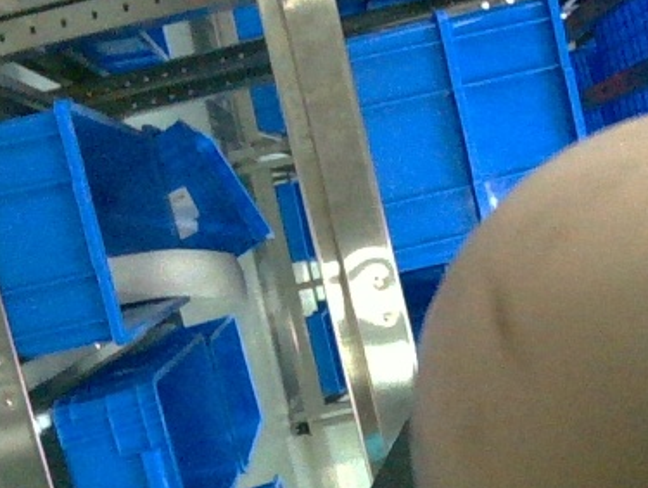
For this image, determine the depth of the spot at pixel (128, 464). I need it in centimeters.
115.0 cm

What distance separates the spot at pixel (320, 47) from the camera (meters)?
0.966 m

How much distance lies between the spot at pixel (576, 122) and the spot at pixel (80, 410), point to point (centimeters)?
87.4 cm

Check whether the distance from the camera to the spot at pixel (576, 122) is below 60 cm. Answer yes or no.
No

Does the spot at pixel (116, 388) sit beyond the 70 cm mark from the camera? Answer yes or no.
Yes

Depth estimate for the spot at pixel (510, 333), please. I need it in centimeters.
6.1 cm

